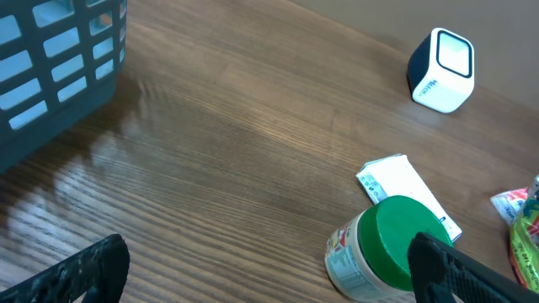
the green-lidded jar at column 367, row 244 horizontal offset from tool tip (cm; positive means left)	-7
pre-approach TCP alignment for the grey basket at column 62, row 34 (cm; use signs: + is left and down)	(+13, -6)
the grey basket at column 62, row 34 along-axis offset from the gripper tips (cm)	12
